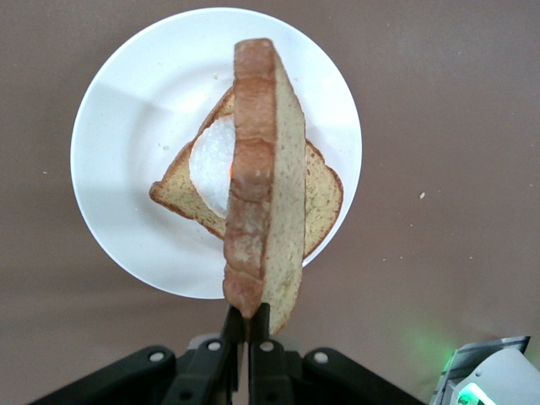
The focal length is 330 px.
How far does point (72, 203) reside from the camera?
0.251m

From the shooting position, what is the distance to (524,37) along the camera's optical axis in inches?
13.86

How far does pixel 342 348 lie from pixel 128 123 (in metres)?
0.357

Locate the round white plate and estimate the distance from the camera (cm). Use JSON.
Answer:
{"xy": [127, 126], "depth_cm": 22.9}

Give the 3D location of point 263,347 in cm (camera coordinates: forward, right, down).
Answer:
(11.6, -0.3, 5.1)

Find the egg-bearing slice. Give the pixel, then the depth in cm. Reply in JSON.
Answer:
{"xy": [325, 198], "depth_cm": 28.2}

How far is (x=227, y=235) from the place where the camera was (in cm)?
14.5

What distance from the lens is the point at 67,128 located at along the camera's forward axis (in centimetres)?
23.4

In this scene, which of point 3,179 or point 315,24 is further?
point 315,24

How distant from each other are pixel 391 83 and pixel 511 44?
157 mm

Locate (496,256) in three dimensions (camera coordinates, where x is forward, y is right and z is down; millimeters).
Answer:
(463, 322, 75)

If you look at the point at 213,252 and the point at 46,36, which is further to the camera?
the point at 213,252

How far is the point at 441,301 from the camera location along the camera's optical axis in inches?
17.86

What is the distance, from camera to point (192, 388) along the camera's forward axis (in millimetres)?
89

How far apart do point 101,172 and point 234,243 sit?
0.451 feet

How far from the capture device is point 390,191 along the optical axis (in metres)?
0.357

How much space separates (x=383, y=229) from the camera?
0.372 metres

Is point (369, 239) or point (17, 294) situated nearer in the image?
point (17, 294)

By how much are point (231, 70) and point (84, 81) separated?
0.342 ft
